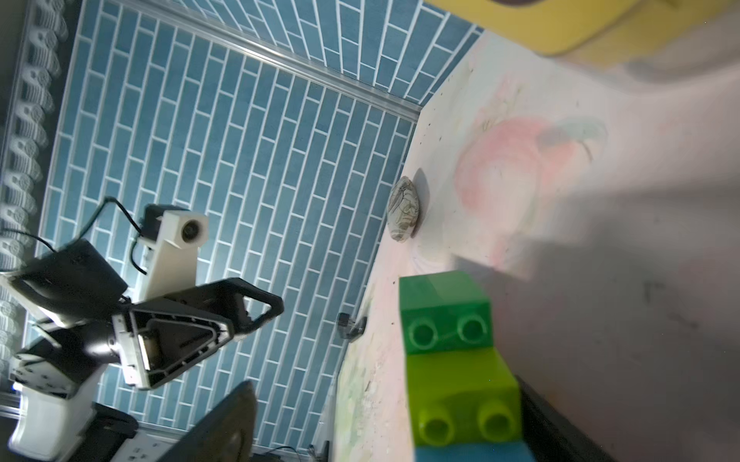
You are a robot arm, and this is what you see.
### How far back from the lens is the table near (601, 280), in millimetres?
Estimated at 100 mm.

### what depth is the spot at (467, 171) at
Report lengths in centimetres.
Close to 25.3 cm.

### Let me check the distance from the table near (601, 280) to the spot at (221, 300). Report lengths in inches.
Estimated: 11.5 in.

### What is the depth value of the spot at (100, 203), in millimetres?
Close to 676 mm.

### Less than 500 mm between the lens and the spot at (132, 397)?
no

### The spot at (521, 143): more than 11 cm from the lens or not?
yes

